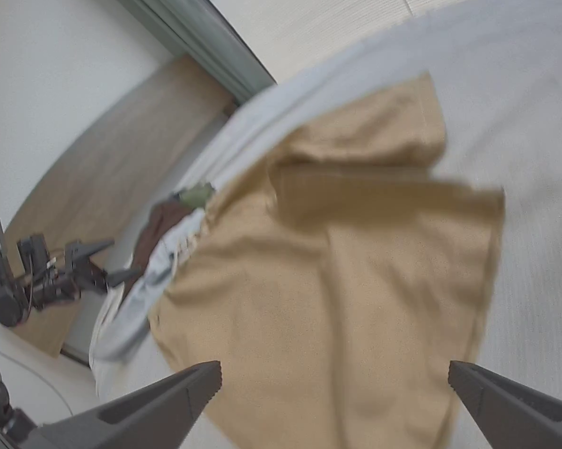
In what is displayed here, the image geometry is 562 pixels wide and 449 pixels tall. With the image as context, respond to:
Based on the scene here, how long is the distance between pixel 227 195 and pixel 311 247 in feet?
0.790

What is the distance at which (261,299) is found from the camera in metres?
0.244

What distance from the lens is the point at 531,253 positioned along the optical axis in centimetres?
9.3

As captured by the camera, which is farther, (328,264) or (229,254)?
(229,254)

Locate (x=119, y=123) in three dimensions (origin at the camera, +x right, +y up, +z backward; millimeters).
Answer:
(-737, 450, -994)

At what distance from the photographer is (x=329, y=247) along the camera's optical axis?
0.211m

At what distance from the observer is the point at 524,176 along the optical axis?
117mm

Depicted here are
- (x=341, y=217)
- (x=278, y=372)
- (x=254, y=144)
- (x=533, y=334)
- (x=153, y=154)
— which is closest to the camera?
(x=533, y=334)

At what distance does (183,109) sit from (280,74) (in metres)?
0.540

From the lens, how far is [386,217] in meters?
0.184

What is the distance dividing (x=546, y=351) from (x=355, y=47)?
93.0cm

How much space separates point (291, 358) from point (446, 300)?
12.6 cm

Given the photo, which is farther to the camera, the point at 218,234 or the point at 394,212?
the point at 218,234

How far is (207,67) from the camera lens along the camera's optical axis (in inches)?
49.63

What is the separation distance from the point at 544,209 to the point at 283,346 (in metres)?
0.220

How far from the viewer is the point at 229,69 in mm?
1230

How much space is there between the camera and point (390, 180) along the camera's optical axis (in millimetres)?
183

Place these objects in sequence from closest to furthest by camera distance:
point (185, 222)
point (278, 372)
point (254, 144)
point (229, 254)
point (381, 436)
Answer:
point (381, 436) < point (278, 372) < point (229, 254) < point (185, 222) < point (254, 144)

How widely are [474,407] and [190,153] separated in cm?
135.5

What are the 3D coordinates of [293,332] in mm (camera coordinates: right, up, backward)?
(8, -90, -194)

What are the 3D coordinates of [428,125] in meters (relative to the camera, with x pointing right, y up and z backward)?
(0.149, 0.107, -0.215)

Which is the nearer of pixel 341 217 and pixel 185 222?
pixel 341 217

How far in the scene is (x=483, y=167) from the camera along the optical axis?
14.8cm
